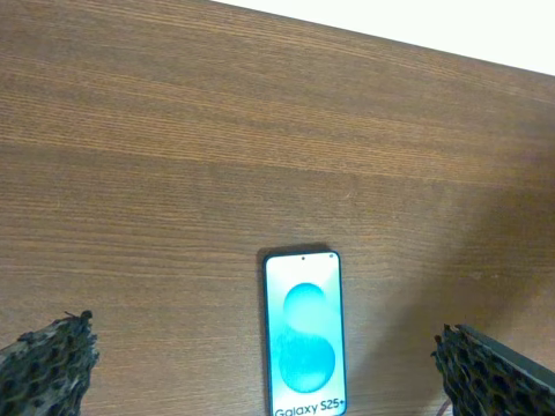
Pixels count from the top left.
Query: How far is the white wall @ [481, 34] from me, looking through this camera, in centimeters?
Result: ~39.5 cm
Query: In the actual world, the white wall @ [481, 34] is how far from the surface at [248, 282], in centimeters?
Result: ~35.3 cm
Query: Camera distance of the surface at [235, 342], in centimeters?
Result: ~33.8 cm
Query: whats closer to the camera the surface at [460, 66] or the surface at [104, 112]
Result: The surface at [104, 112]
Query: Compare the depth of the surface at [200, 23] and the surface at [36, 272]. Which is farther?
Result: The surface at [200, 23]
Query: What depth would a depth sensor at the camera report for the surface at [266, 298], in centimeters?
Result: ~34.0 cm
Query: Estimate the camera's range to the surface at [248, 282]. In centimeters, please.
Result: ~34.4 cm
